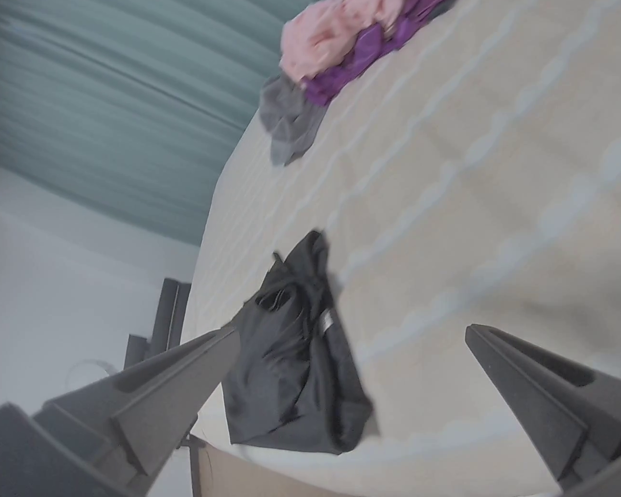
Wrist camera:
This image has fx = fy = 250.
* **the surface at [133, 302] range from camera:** 244 cm
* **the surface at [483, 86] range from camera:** 14 cm
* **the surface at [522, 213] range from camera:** 11 cm
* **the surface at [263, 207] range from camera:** 53 cm
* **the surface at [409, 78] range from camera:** 22 cm
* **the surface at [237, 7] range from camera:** 99 cm
